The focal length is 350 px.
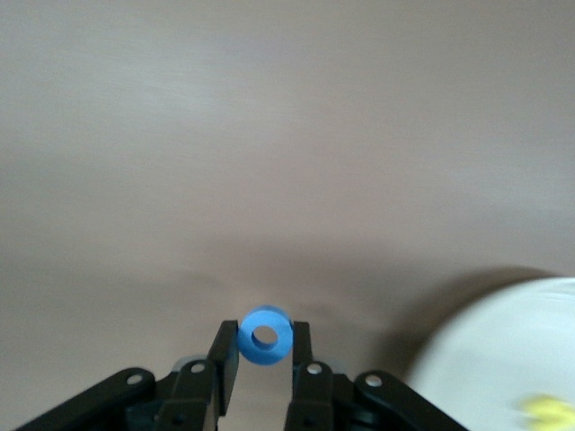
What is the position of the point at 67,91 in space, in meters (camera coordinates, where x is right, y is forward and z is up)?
(-0.135, 0.209, 0.077)

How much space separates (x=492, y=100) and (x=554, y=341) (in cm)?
16.3

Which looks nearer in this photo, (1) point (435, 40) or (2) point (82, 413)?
(2) point (82, 413)

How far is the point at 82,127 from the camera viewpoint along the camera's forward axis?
21.2 cm

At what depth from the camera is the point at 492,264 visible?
0.227 meters

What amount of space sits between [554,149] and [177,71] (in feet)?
0.798

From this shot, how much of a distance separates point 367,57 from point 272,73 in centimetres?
5.9

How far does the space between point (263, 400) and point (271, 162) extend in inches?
6.31

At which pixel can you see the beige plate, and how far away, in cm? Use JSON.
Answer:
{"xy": [503, 359], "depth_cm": 22.7}

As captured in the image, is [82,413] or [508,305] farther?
[508,305]

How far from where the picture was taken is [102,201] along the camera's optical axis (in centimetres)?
21.7

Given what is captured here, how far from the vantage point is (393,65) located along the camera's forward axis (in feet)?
0.698

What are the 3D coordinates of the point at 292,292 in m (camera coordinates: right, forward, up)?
(0.002, 0.227, -0.049)

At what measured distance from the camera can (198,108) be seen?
0.213 m

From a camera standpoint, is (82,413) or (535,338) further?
(535,338)

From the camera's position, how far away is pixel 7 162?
0.212 m

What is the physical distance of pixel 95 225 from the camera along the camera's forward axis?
218 mm

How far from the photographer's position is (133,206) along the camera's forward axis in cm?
21.8
